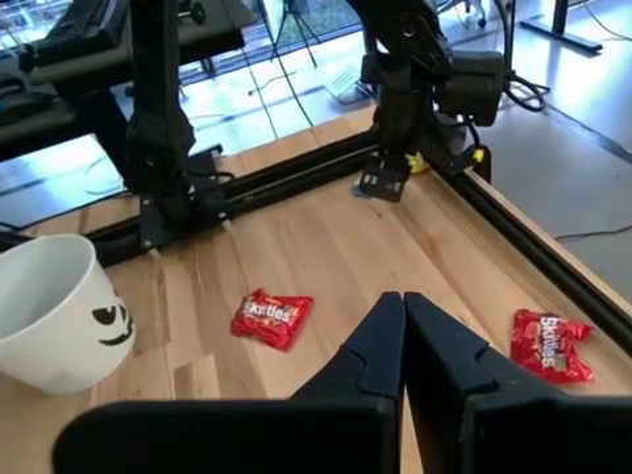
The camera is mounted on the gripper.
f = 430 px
Measured in 3D, the distance from the point at (302, 134) to the point at (175, 244) is 302 millimeters.
Depth-wise, of the point at (493, 137) and the point at (145, 99), the nearer is the point at (145, 99).
In camera coordinates, the point at (466, 24) has a depth of 3302 millimeters.
The point at (310, 244) appears at a camera distance of 570 millimeters.
